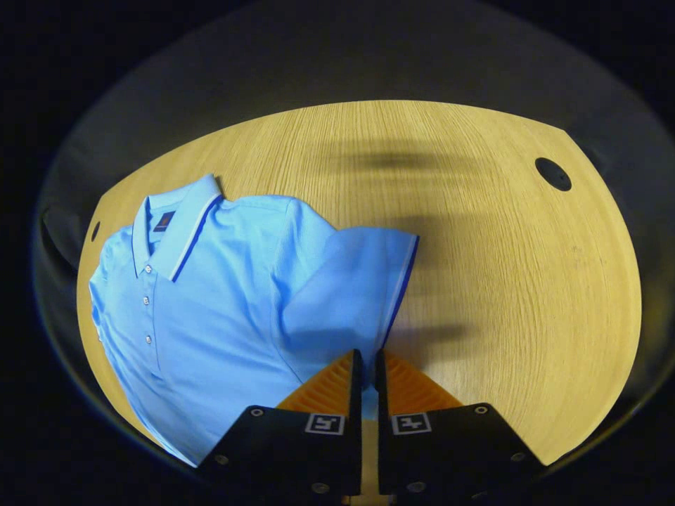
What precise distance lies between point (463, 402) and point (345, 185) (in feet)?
0.682

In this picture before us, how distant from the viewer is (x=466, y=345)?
0.383 feet

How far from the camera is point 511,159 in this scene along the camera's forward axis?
163mm

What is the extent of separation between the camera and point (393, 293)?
134 millimetres

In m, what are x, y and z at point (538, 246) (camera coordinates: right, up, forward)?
(0.162, 0.008, 0.128)

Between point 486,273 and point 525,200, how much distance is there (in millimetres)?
97

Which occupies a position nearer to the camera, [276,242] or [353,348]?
[353,348]

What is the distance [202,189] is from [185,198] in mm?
26

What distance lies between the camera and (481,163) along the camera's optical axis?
0.165 meters

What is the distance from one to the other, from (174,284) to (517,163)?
369 millimetres

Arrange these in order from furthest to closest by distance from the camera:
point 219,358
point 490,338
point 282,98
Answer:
point 282,98, point 219,358, point 490,338

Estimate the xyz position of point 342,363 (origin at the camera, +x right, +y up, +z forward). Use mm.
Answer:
(1, -71, 113)

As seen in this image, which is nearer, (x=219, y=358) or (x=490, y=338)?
(x=490, y=338)

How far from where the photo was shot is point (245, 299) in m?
0.151

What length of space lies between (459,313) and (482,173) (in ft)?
0.469

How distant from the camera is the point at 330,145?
0.198 metres

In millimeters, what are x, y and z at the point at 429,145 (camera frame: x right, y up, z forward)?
(85, 119, 181)

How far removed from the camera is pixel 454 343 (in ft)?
0.391

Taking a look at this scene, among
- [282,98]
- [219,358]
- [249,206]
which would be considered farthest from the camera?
[282,98]

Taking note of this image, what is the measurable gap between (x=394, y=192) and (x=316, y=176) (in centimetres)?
6.9

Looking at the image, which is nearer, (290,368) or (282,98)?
(290,368)

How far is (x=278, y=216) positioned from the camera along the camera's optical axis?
16.3 cm

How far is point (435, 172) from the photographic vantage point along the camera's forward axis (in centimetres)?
16.8
